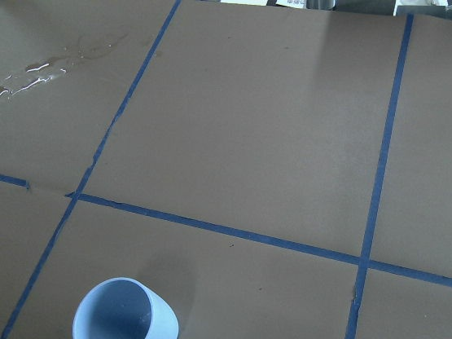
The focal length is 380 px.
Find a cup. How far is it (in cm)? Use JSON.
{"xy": [125, 326], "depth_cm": 43.0}
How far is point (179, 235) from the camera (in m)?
0.483
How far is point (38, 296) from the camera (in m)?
0.474
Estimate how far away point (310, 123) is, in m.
0.528
